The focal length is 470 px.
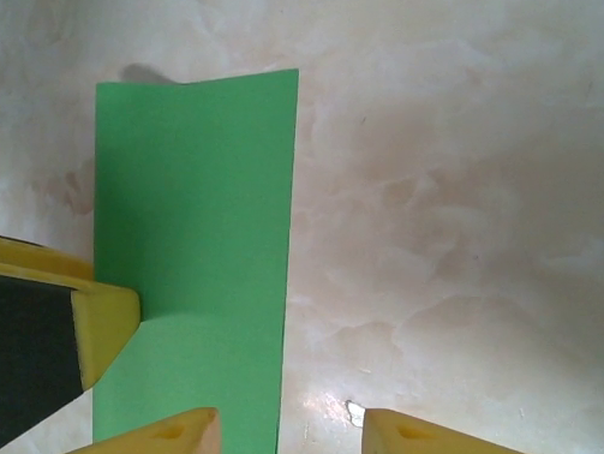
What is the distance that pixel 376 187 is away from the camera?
0.445 ft

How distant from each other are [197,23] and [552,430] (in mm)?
169

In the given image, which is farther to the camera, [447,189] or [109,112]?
[109,112]

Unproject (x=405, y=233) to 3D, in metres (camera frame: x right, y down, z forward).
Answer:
(0.028, 0.002, 0.131)

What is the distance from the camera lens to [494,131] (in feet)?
0.38

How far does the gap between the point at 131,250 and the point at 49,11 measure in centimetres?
13.3

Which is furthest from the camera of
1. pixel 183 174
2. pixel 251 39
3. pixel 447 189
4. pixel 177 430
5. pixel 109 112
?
pixel 109 112

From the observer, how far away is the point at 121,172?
201 mm

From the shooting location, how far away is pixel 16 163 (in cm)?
26.1

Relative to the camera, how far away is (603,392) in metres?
0.10

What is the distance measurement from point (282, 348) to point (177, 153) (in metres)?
0.09

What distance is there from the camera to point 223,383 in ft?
0.56

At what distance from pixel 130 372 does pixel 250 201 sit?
4.06 inches

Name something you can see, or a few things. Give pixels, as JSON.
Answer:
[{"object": "tiny white fleck", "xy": [356, 413]}]

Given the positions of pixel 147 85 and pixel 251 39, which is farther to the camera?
pixel 147 85

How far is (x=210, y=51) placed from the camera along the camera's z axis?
0.17 meters

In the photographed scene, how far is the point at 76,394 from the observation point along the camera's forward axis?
152 mm

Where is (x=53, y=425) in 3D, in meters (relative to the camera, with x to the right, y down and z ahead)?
(-0.138, 0.110, 0.250)
